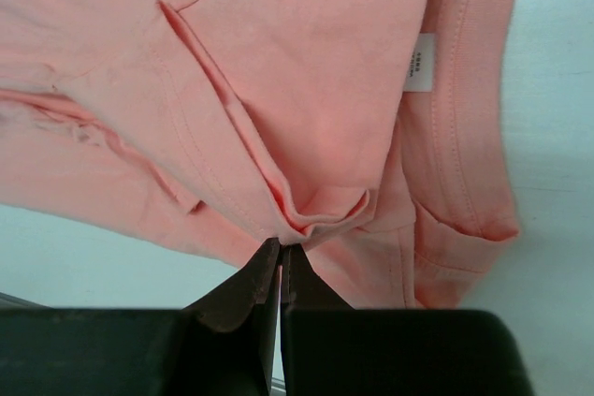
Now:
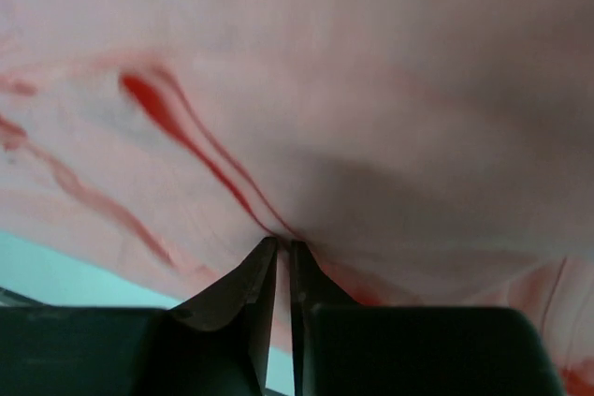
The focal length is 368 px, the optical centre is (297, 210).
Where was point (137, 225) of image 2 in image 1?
[157, 179]
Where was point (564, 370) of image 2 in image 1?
on the gripper
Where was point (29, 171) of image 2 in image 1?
[89, 149]
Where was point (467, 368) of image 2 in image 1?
on the gripper
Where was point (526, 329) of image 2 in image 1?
on the gripper
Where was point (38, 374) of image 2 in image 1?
on the gripper
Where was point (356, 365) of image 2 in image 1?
on the gripper
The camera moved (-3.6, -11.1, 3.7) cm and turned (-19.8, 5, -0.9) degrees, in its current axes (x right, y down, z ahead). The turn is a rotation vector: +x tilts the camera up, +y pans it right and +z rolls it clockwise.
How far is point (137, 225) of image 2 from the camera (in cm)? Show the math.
Match in image 1: (157, 179)
Lens distortion: small
Corrected for the turn = (157, 179) rotated by (19.8, -5, 0.9) degrees = (104, 34)
Parallax in y = 34 - 225 = -191 px
Pixels from centre = 34 - 210 = -176 px
Depth = (focal length * move down - pixels from centre * move ahead) / parallax = (368 * (-11.1) - (-176) * 3.7) / (-191) = (-4084.8 - (-651.2)) / (-191) = -3433.6 / (-191) = 18.0 cm
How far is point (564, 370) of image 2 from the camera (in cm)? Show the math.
Match in image 1: it moves with the camera, so can't triangulate
Depth by eye ~ 3.1 cm
